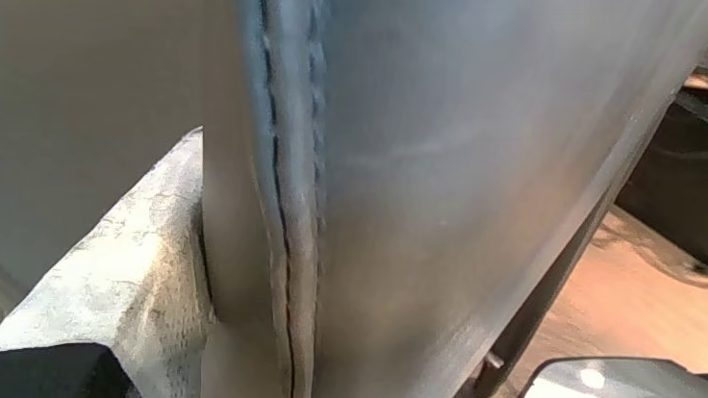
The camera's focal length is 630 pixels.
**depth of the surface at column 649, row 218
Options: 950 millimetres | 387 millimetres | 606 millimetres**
950 millimetres

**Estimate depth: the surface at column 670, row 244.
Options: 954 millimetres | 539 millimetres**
954 millimetres

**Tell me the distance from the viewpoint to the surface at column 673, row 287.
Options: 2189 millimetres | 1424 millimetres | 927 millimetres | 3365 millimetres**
927 millimetres

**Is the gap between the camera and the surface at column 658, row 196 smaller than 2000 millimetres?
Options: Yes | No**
Yes

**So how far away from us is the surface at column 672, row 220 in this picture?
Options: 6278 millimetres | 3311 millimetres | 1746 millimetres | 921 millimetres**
921 millimetres

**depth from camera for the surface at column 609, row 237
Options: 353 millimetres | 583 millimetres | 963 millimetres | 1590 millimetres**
963 millimetres

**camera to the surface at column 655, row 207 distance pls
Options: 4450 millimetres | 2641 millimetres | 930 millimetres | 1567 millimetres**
930 millimetres

